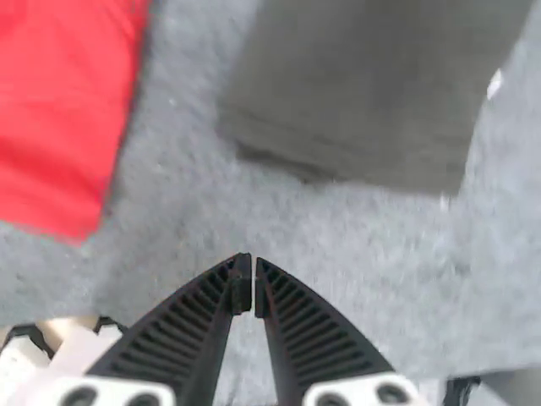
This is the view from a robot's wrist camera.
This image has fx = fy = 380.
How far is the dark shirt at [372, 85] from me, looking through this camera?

Measured from the camera, the dark shirt at [372, 85] is 9.0 in away.

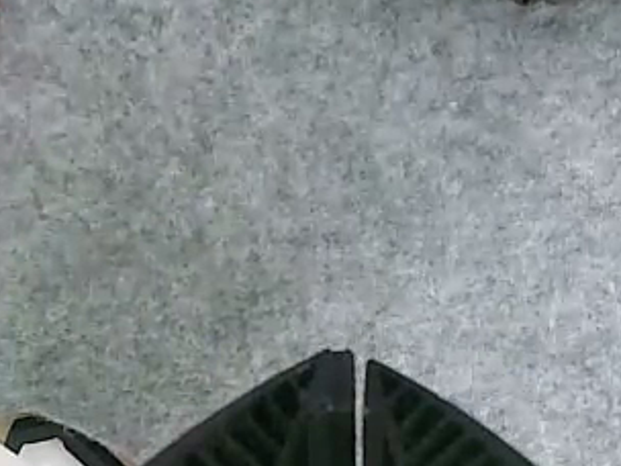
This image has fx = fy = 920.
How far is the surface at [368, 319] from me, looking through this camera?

Measured from the camera, the surface at [368, 319] is 9.8 in away.

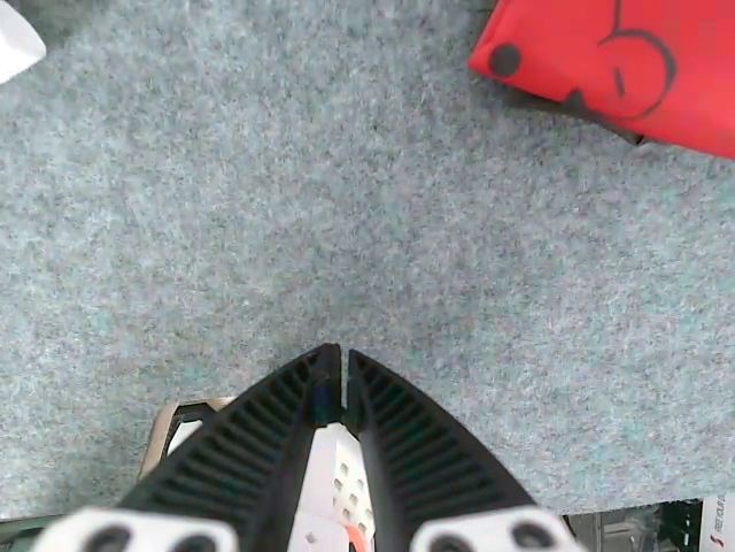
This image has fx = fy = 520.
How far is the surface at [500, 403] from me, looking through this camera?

Measured from the camera, the surface at [500, 403] is 9.3 in away.

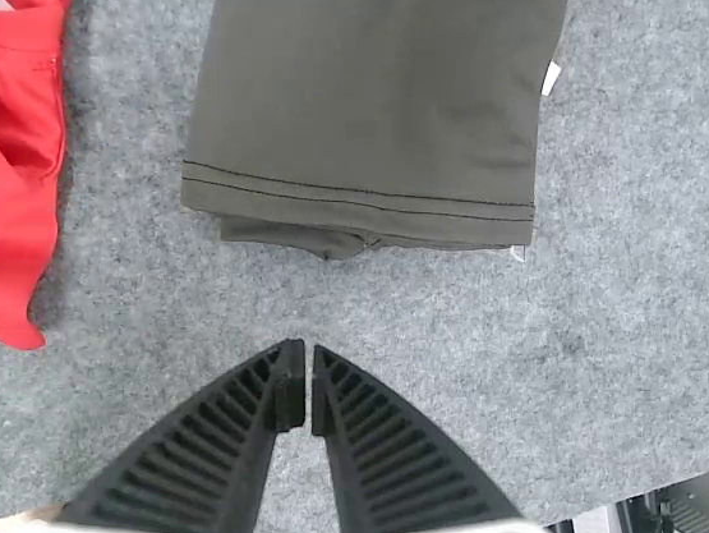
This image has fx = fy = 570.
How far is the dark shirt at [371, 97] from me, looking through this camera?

Measured from the camera, the dark shirt at [371, 97] is 10.0 in away.

